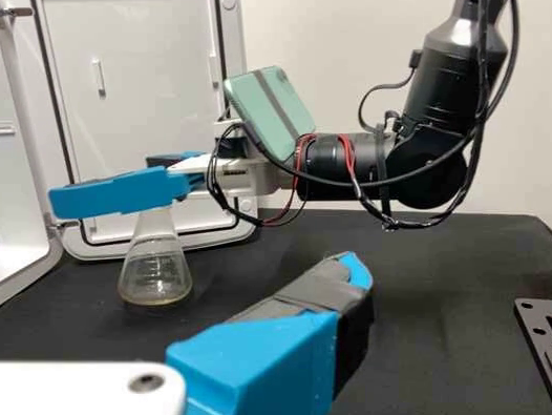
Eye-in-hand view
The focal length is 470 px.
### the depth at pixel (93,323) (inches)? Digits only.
19.5

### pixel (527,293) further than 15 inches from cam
Yes

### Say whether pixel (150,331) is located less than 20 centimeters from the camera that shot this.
No

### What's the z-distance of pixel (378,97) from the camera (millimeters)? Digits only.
713

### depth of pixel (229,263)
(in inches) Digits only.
24.1

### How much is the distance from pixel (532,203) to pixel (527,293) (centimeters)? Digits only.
27.4

